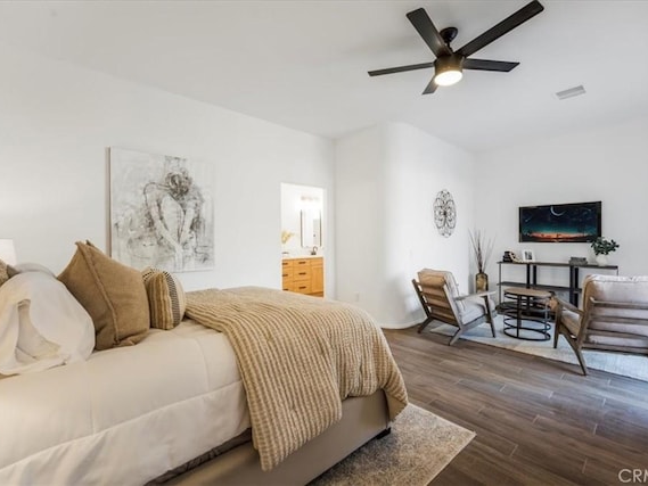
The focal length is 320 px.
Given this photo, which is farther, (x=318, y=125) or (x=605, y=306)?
(x=318, y=125)

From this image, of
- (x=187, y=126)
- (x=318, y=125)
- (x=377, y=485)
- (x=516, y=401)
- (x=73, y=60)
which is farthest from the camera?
(x=318, y=125)

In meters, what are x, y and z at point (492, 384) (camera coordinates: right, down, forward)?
(1.42, 1.19, 2.65)

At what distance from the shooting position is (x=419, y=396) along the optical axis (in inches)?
97.2

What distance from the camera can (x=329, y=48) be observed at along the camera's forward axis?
8.59 feet

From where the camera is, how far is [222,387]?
4.24 feet

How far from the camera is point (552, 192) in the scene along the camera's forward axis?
201 inches

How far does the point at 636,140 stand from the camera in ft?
14.3

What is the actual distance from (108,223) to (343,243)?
9.86 ft

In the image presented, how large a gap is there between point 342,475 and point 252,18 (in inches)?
116

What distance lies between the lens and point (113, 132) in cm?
305

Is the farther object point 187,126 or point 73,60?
point 187,126

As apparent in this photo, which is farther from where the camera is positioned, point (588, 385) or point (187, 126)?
point (187, 126)

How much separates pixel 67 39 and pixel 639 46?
4609mm

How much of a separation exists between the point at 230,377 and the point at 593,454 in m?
2.08

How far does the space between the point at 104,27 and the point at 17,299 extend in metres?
2.33

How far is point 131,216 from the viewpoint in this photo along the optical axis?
3124 millimetres

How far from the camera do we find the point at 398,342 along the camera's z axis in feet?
12.4

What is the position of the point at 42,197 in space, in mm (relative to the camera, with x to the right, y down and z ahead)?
(-2342, -380, 2710)

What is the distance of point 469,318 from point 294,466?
2932mm

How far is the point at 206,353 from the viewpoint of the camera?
132cm

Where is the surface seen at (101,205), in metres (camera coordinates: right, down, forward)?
(-2.05, -0.35, 2.99)

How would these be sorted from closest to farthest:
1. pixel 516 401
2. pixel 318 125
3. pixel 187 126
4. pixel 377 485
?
pixel 377 485, pixel 516 401, pixel 187 126, pixel 318 125
